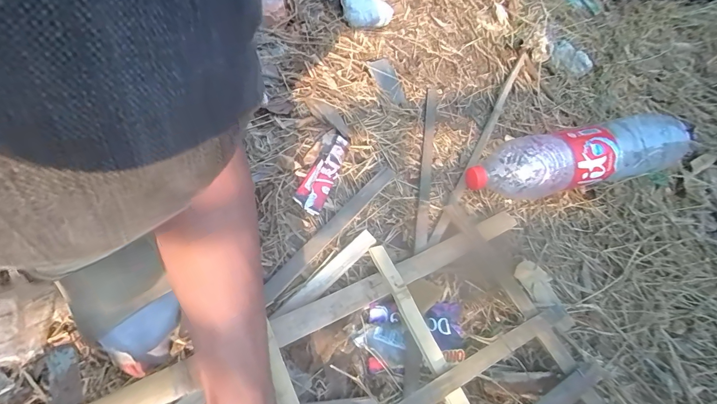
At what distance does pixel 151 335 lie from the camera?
14.01 inches

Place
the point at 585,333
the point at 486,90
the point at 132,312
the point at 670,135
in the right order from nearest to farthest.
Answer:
the point at 132,312 → the point at 585,333 → the point at 670,135 → the point at 486,90

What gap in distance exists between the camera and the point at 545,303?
0.439m

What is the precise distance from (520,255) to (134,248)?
44.6 cm

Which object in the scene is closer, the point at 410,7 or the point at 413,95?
the point at 413,95

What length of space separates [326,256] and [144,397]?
207 mm

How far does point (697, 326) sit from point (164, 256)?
56.7cm

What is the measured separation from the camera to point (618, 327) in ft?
1.408

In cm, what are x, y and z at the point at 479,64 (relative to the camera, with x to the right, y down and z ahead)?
(21.5, -24.3, 65.0)

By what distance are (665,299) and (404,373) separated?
1.114 ft

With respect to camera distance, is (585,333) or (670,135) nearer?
(585,333)

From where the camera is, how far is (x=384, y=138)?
1.687 ft

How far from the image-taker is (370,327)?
39.1 centimetres

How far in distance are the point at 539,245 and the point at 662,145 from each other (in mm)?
202

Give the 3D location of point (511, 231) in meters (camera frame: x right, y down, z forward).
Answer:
(0.203, 0.039, 0.488)

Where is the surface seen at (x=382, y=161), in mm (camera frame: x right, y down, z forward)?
(33, -55, 497)

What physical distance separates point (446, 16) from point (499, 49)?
0.386ft

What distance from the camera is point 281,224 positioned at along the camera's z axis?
43.6 cm

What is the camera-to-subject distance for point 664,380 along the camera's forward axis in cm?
39.3

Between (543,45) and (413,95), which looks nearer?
(413,95)

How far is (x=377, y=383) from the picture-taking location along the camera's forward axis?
1.240 ft

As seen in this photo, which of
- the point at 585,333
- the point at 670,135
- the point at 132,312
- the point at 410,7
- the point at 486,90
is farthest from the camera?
the point at 410,7

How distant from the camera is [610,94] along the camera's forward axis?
649mm
